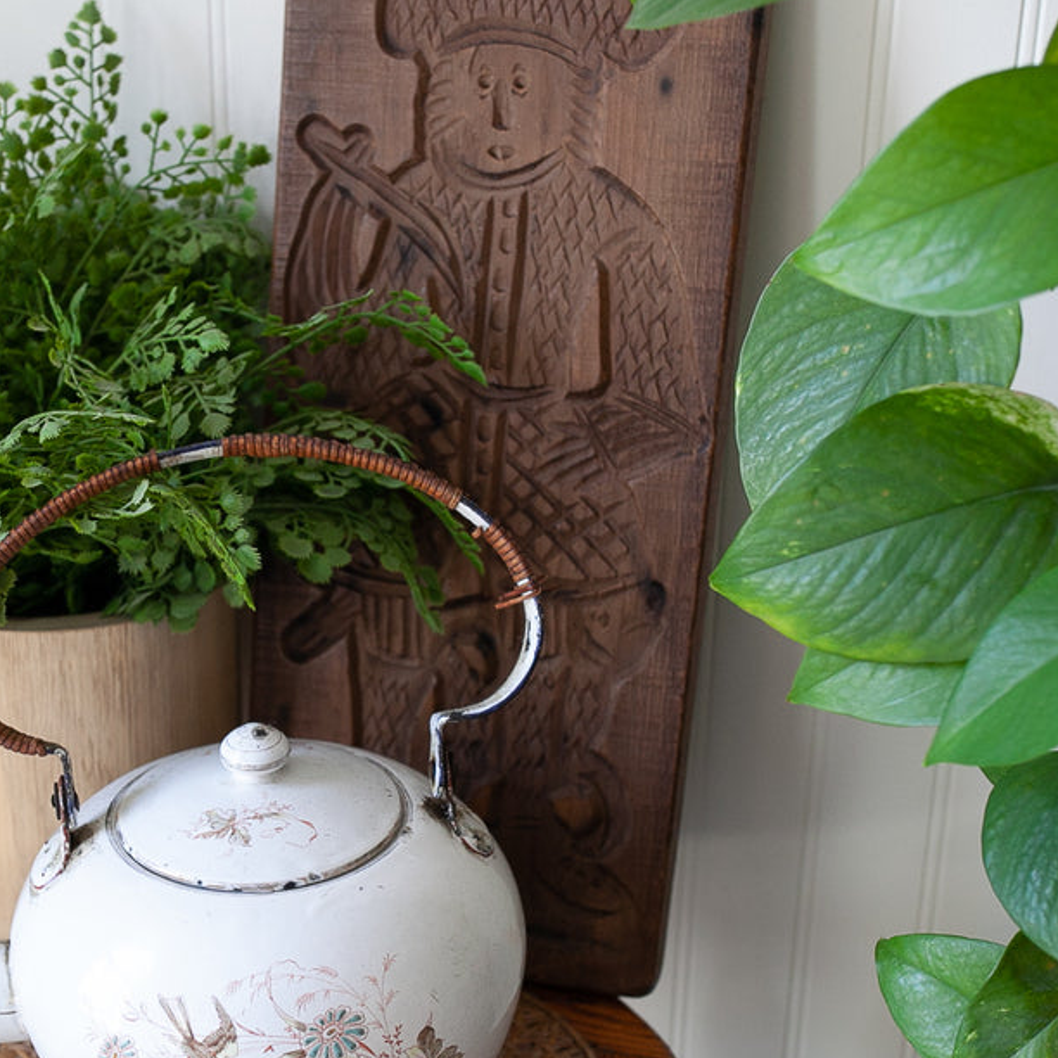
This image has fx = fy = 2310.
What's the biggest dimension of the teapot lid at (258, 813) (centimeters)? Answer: 10.4 cm
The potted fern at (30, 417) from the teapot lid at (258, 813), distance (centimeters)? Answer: 16.7 cm
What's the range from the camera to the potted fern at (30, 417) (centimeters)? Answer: 83.0 cm
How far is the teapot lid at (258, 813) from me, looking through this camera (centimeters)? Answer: 79.5 cm
